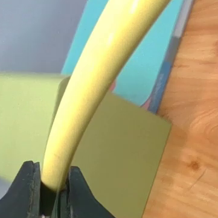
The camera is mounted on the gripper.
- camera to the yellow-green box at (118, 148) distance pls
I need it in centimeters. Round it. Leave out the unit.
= 51
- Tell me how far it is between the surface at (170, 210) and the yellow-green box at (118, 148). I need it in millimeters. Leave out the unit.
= 110
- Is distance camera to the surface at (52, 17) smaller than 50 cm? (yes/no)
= no
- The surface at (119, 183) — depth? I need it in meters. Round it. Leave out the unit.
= 0.52
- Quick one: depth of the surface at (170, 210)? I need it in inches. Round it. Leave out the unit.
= 21
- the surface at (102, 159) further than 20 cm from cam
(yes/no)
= yes
